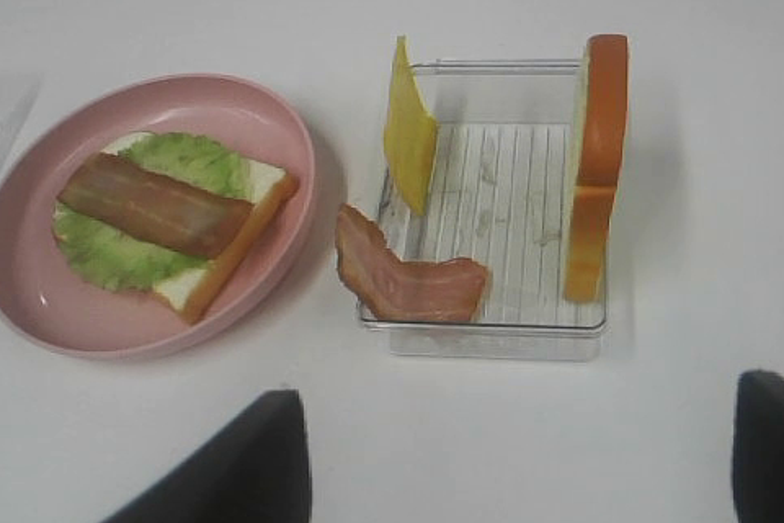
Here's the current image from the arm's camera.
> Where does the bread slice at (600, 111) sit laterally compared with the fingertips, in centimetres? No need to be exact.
Probably 5 centimetres to the right.
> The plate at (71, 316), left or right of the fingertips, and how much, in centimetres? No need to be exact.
25 centimetres to the left, roughly.
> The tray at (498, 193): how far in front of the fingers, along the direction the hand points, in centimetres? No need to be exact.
39 centimetres from the fingertips.
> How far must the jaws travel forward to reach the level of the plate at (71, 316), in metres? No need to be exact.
0.34 metres ahead.
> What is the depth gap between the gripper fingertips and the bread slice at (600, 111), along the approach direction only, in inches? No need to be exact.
It's 11 inches.
